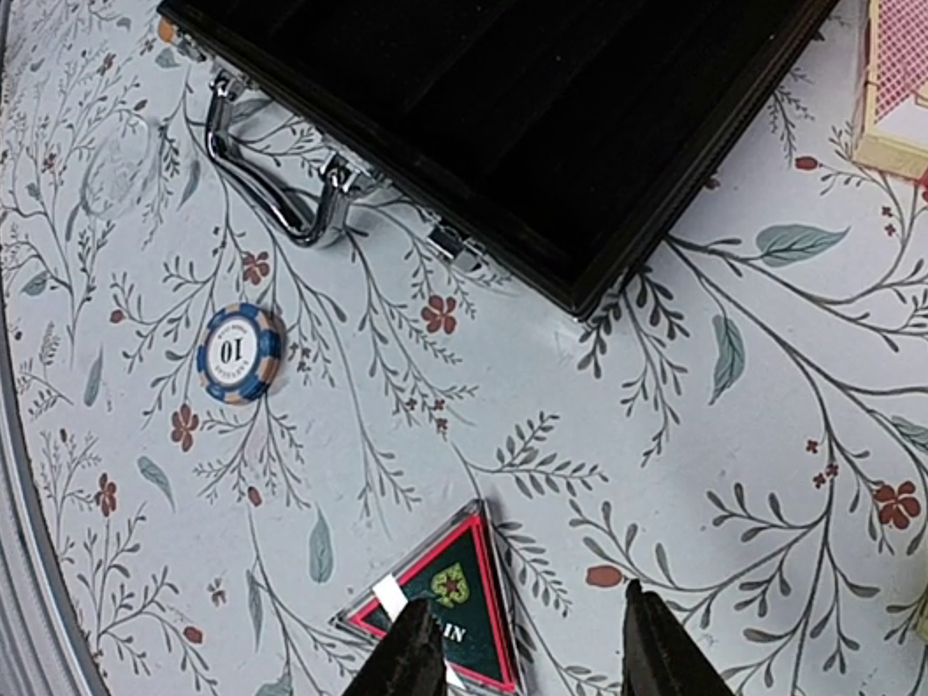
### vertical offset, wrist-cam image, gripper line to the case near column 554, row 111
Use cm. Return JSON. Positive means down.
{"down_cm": -6.7}

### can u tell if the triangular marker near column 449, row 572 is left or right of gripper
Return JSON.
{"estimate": "left"}

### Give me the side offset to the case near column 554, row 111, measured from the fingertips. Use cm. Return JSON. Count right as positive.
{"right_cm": 0.9}

